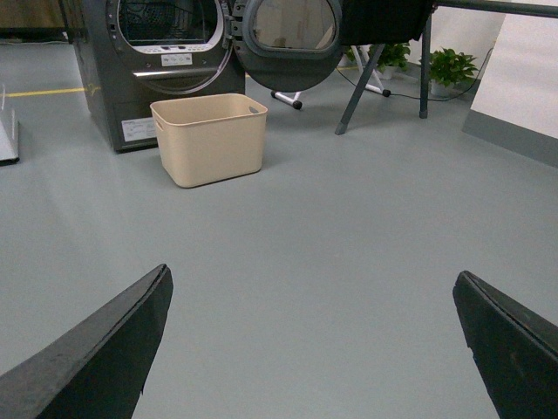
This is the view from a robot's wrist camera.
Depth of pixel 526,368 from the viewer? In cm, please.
around 7.5 cm

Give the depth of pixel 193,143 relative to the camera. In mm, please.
around 1134 mm

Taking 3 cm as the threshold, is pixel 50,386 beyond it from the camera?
yep

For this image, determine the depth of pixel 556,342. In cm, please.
around 7.0 cm

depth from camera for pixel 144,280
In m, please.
around 0.090 m

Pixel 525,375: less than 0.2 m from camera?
yep

